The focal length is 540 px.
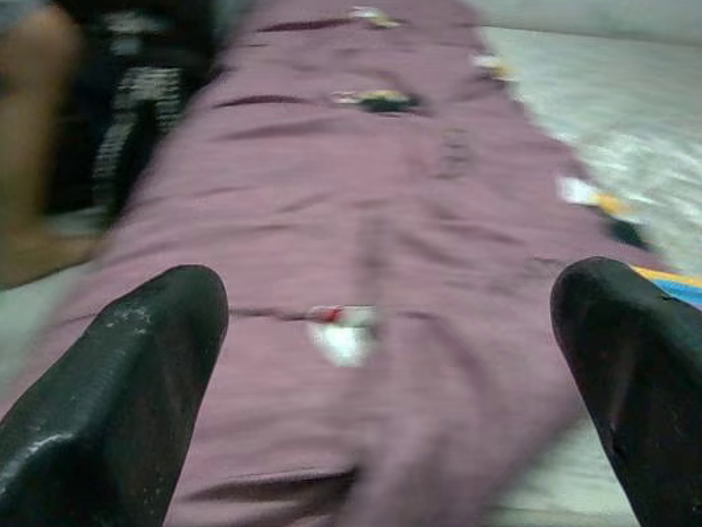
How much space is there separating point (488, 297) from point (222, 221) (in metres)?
0.236

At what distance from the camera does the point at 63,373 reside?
6.4 cm

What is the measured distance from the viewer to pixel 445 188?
54.6 centimetres

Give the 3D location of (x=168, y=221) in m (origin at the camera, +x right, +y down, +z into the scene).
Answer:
(-0.154, -0.036, 0.455)

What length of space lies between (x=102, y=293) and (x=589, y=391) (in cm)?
36.3

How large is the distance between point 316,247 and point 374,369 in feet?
0.613

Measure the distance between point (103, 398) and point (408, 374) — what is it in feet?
0.643

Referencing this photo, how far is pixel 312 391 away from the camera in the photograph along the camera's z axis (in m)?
0.295

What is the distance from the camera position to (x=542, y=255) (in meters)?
0.361

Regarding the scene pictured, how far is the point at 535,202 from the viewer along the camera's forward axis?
0.533 meters

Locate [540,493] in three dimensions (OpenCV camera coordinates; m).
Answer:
(0.102, 0.123, 0.288)

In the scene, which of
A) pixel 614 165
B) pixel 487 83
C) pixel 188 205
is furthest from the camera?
pixel 487 83

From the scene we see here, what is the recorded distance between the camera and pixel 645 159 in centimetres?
71.9

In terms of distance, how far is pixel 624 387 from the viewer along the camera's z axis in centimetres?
7.8

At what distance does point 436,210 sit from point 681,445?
430 millimetres

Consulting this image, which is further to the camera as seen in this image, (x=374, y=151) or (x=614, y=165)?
(x=614, y=165)

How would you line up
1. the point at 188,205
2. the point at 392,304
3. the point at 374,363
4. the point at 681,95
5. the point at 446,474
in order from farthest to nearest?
the point at 681,95 → the point at 188,205 → the point at 392,304 → the point at 374,363 → the point at 446,474

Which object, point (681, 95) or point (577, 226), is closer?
point (577, 226)

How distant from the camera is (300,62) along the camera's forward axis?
0.876 m

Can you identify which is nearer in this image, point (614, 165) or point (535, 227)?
point (535, 227)

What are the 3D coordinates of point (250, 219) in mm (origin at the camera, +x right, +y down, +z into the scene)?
(-85, -37, 454)

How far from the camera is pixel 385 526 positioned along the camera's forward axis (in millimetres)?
208

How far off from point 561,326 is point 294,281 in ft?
0.981
